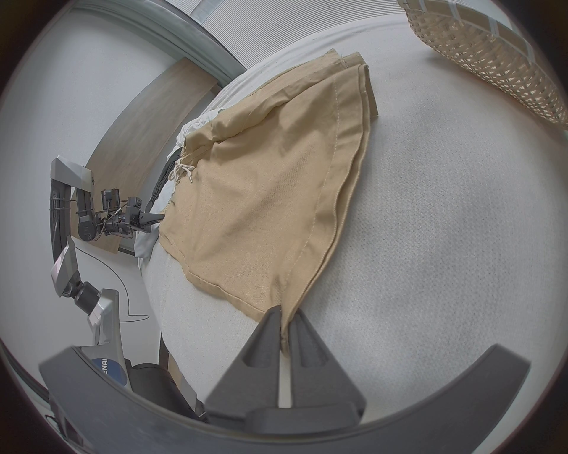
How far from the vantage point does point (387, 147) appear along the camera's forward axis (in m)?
0.083

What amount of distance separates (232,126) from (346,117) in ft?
0.527

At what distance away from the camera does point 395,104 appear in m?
0.086

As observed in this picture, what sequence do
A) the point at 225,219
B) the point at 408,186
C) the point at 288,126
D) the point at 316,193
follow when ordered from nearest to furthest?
1. the point at 408,186
2. the point at 316,193
3. the point at 288,126
4. the point at 225,219

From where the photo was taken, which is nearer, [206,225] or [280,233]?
[280,233]

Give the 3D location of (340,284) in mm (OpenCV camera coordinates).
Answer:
(31, 31, 77)

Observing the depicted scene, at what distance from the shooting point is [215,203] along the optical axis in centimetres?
18.2

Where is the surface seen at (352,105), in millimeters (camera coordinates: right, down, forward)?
(46, -81, 80)

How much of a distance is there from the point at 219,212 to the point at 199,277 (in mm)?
76

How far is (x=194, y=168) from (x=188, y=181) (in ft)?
0.094

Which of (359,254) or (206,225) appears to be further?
(206,225)

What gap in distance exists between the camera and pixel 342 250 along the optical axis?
0.271ft

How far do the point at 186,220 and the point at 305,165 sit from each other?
210mm

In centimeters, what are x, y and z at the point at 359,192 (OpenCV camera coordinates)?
(4.7, -2.2, 8.7)

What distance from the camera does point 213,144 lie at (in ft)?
0.781

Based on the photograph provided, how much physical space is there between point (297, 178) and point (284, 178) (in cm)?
1.3

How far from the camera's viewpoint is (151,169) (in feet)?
2.428

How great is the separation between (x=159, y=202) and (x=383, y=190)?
0.562 m

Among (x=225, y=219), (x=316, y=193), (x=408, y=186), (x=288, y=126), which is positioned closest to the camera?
(x=408, y=186)

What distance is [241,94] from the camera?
16.11 inches

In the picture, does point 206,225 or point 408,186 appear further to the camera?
point 206,225

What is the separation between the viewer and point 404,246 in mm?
63

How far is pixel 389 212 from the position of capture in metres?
0.073
